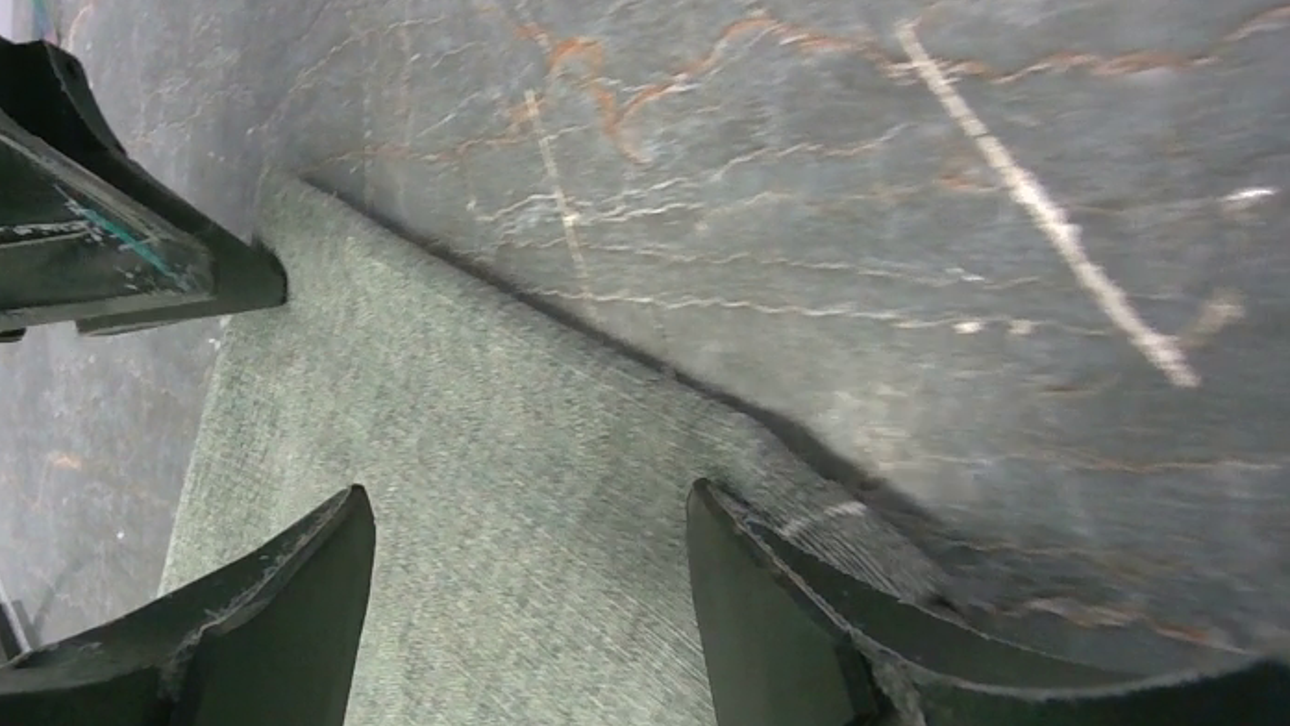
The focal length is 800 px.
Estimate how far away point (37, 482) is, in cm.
53.2
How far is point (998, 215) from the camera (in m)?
0.119
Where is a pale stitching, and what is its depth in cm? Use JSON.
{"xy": [1161, 347], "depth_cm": 10.5}
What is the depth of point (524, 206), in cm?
19.2
